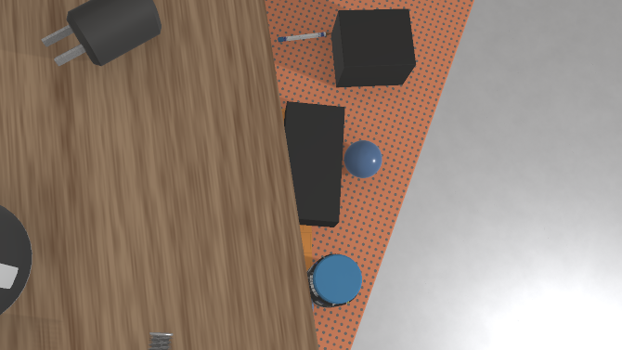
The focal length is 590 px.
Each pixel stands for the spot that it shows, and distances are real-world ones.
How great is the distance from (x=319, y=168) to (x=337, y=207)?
62mm

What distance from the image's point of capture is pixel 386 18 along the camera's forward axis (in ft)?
2.926

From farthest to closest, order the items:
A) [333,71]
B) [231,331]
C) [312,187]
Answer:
[333,71]
[312,187]
[231,331]

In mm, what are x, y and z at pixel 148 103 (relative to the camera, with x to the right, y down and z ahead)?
(-91, -40, 330)

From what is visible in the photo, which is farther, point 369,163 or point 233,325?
point 369,163

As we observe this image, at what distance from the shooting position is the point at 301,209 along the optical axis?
834mm

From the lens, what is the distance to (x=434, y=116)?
170.0cm

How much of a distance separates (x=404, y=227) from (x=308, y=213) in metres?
0.823

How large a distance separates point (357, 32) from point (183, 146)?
0.604 m

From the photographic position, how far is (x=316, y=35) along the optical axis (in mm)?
950

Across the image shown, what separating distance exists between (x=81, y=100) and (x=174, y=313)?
0.420 ft

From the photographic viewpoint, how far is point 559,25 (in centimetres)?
181.9

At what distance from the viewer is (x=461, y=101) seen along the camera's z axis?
67.75 inches

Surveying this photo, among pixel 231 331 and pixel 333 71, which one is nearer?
pixel 231 331

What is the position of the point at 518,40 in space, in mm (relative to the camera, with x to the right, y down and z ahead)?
(619, -401, 1790)

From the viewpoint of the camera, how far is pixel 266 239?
1.047 feet

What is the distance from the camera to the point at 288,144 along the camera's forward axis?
33.65 inches

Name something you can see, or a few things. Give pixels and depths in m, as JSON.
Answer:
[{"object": "box", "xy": [316, 160], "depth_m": 0.854}, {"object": "jar", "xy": [334, 280], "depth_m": 0.756}, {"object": "ball", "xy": [363, 159], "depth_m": 0.858}]
